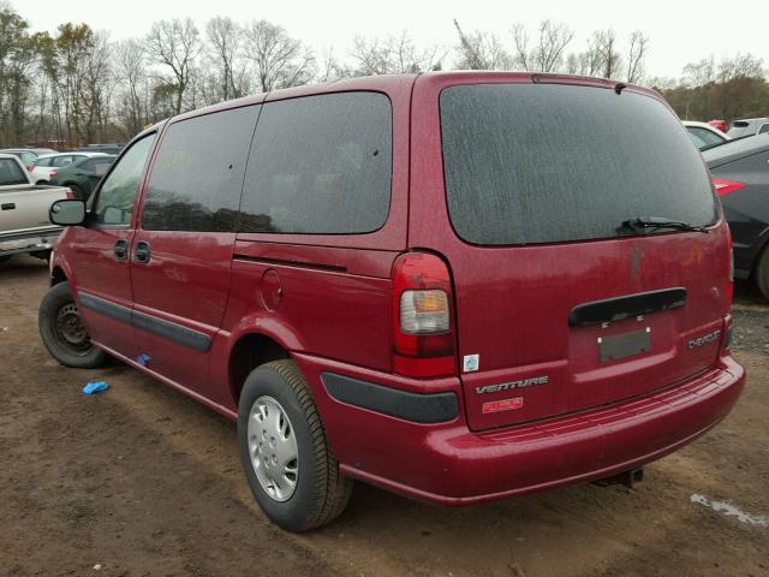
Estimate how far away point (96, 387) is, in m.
4.703
